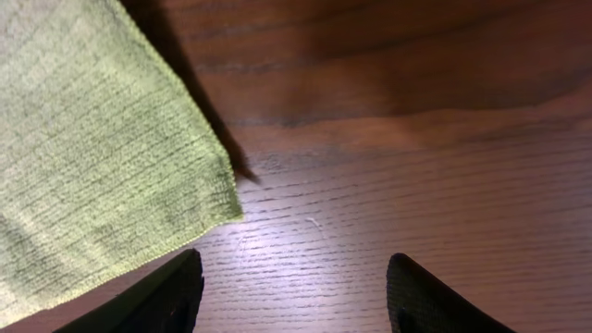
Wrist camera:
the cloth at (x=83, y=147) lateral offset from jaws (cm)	left: 10
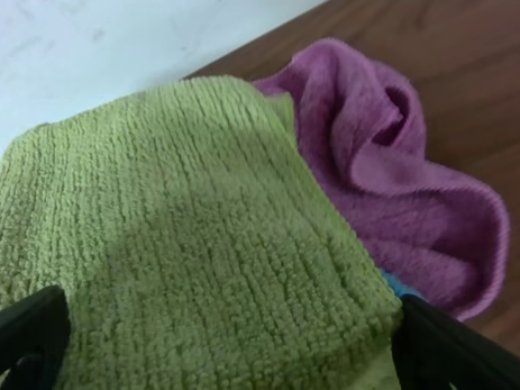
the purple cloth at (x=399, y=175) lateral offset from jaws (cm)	right: 8
